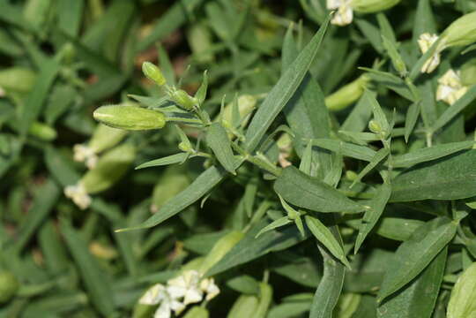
Between the green leaf located at (282, 90) and the white flower located at (425, 47), the bigger item is the green leaf.
To grasp the green seed capsule located at (130, 117), the gripper must open about 6 millimetres.
Straight-line distance, the white flower located at (425, 47) to the green leaf located at (282, 90): 47 millimetres.
Lengthwise, the green seed capsule located at (130, 117) comes in at around 19 millimetres.
